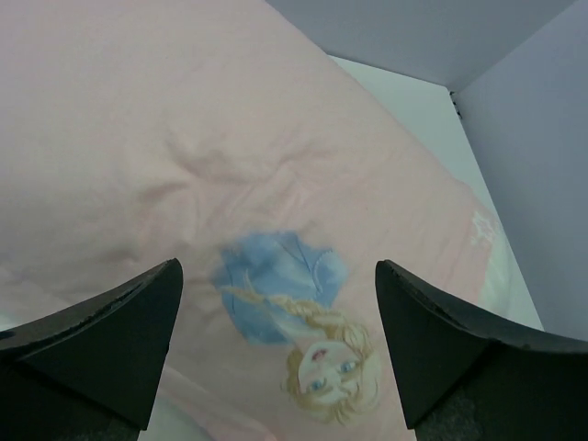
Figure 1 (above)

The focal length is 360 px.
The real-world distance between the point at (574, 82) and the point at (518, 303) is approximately 42 centimeters.
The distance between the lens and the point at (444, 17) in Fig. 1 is 63 centimeters.
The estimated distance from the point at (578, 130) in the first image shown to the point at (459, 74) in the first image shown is 26 centimeters.
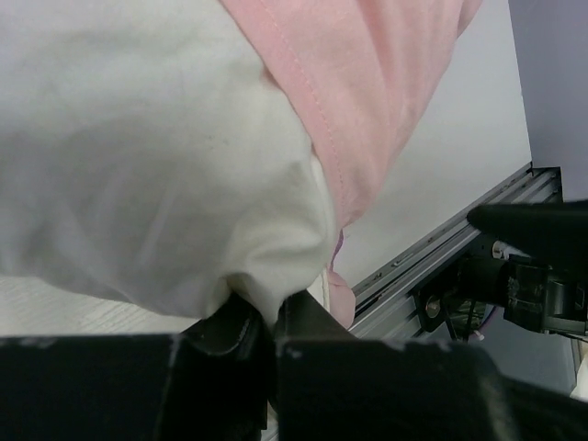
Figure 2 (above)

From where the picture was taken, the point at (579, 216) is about 15 centimeters away.
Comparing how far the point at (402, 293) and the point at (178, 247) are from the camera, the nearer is the point at (178, 247).
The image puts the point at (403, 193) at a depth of 43 centimeters.
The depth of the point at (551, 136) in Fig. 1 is 70 centimeters.
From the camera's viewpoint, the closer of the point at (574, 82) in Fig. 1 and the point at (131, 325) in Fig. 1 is the point at (131, 325) in Fig. 1.
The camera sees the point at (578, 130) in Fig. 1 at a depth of 66 centimeters.
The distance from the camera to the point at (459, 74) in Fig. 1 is 80 centimeters.
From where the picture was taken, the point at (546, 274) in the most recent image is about 38 centimeters away.
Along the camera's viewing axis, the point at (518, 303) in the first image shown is 68 centimeters out.
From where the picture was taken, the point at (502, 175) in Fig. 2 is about 56 centimeters away.
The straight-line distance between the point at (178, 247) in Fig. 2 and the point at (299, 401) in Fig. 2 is 8 centimeters.
